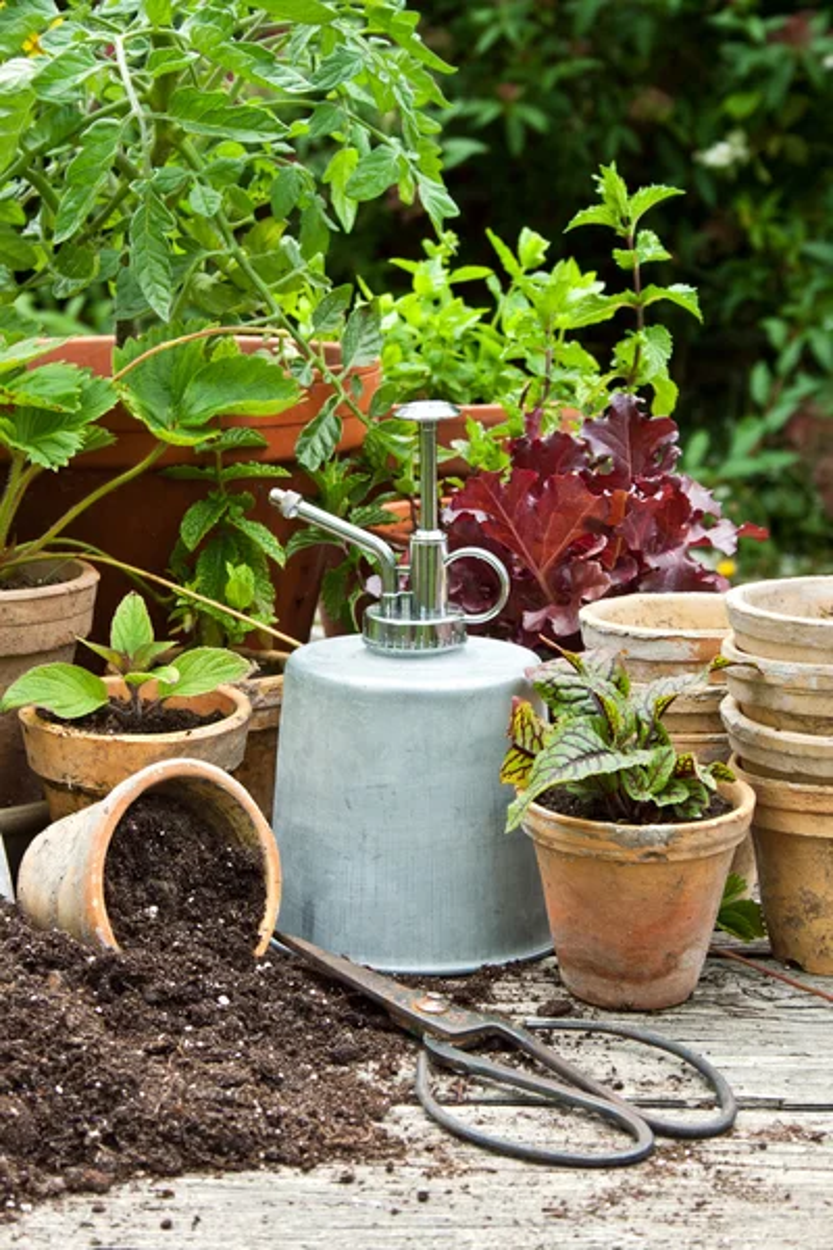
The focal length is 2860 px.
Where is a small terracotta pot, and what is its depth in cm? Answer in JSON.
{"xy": [90, 836], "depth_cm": 99.9}
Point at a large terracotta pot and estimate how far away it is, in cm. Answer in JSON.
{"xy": [169, 498], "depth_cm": 119.3}
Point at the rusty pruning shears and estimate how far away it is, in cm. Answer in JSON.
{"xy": [567, 1090], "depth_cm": 92.9}
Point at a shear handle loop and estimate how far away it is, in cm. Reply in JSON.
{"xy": [534, 1088], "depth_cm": 93.3}
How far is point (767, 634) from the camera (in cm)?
102.4
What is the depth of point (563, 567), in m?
1.14
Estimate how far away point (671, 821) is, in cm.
101.5
